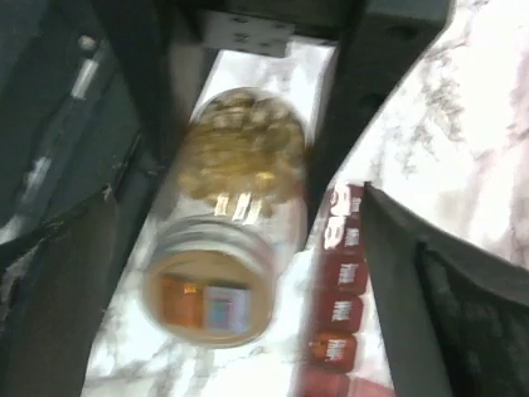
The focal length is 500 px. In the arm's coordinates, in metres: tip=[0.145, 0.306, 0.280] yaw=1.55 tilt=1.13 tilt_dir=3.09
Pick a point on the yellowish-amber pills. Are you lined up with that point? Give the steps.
Yellowish-amber pills: pixel (234, 149)
Going straight down, the gripper lands at: (236, 204)
Error right in the image ≈ 0.000 m
Error up in the image ≈ 0.020 m
Image right, in the arm's axes = (cos(yaw), sin(yaw)) = (cos(1.55), sin(1.55)) = (0.021, 1.000)
Image up, in the arm's axes = (-sin(yaw), cos(yaw)) = (-1.000, 0.021)
Move = error right * image right + error up * image up = 0.000 * (0.021, 1.000) + 0.020 * (-1.000, 0.021) = (-0.020, 0.000) m
Goal = tip + move = (0.145, 0.306) + (-0.020, 0.000) = (0.125, 0.306) m
Distance to move = sqrt((-0.020)^2 + 0.000^2) = 0.02000 m
Lined up (within 0.02 m)? 0.02000 >= 0.02, so no
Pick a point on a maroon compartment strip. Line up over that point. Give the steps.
Maroon compartment strip: pixel (335, 338)
Going straight down, the gripper lands at: (236, 204)
Error right in the image ≈ 0.083 m
Error up in the image ≈ -0.071 m
Image right, in the arm's axes = (cos(yaw), sin(yaw)) = (cos(1.55), sin(1.55)) = (0.021, 1.000)
Image up, in the arm's axes = (-sin(yaw), cos(yaw)) = (-1.000, 0.021)
Move = error right * image right + error up * image up = 0.083 * (0.021, 1.000) + (-0.071) * (-1.000, 0.021) = (0.073, 0.082) m
Goal = tip + move = (0.145, 0.306) + (0.073, 0.082) = (0.218, 0.388) m
Distance to move = sqrt(0.073^2 + 0.082^2) = 0.110 m
Lined up to begin with (within 0.02 m)? 0.110 >= 0.02, so no
